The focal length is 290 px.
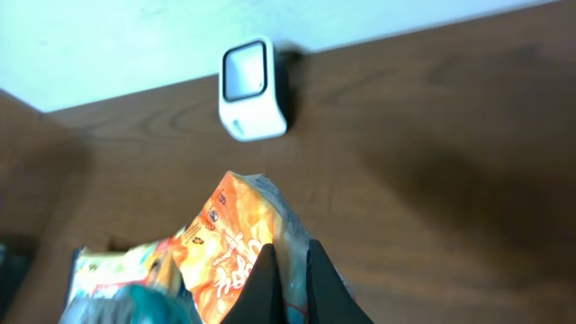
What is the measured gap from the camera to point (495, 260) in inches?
9.87

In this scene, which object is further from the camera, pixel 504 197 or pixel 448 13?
pixel 448 13

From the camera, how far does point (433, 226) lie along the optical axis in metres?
0.283

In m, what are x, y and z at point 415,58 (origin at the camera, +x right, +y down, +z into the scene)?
(0.174, -0.138, 0.390)

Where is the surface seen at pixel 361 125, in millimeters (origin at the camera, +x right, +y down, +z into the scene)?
(97, -45, 374)

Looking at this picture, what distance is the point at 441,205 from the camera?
0.948 ft

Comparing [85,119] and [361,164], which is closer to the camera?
[361,164]

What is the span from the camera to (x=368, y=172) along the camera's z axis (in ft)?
1.111

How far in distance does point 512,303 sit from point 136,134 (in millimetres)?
621

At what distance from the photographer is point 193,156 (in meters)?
0.481

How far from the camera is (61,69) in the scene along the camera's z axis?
25.27 inches

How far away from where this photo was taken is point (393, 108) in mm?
367

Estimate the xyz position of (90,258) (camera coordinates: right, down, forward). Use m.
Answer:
(-0.269, 0.135, 0.398)

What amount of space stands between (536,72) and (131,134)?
25.58 inches

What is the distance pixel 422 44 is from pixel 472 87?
0.100 metres

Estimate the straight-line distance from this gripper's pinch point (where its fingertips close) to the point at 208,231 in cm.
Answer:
4.2

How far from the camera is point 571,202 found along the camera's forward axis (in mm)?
248

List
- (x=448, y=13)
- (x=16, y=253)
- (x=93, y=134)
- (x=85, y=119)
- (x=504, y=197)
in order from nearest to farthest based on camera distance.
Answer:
(x=504, y=197) → (x=448, y=13) → (x=16, y=253) → (x=93, y=134) → (x=85, y=119)

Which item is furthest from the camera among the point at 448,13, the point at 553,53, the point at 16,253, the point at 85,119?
the point at 85,119

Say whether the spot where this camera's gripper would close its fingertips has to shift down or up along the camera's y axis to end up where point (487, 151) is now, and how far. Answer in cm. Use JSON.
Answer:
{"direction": "up", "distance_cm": 4.4}

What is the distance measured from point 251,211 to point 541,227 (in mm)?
274

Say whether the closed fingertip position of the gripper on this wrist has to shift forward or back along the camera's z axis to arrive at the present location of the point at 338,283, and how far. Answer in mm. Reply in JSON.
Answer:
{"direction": "back", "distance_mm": 27}

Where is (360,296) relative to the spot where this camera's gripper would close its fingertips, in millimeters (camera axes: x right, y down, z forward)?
(72, 96, 186)

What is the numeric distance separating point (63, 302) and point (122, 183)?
20.0 centimetres

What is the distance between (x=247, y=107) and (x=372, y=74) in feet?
0.591

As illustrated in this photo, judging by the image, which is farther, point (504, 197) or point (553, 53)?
point (553, 53)

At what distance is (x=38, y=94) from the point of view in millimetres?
760
